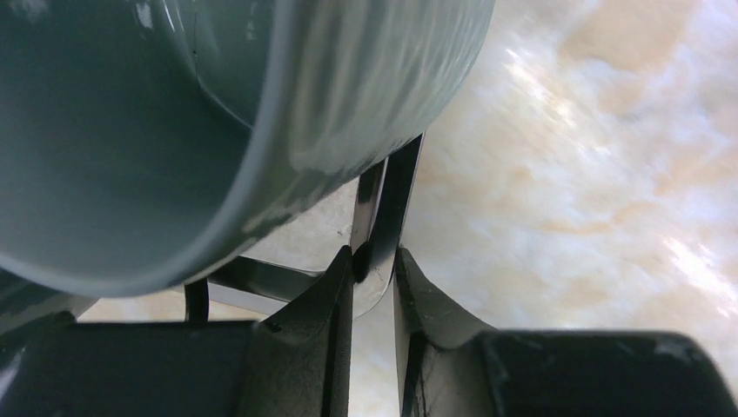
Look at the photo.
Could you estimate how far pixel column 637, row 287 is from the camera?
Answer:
13.8cm
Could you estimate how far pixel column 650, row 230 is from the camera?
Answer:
12.8cm
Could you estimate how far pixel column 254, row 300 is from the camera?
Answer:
16.8cm
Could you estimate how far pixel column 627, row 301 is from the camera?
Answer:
14.2cm
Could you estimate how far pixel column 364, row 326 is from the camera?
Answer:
17.3cm
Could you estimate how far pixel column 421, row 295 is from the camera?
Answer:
9.5cm
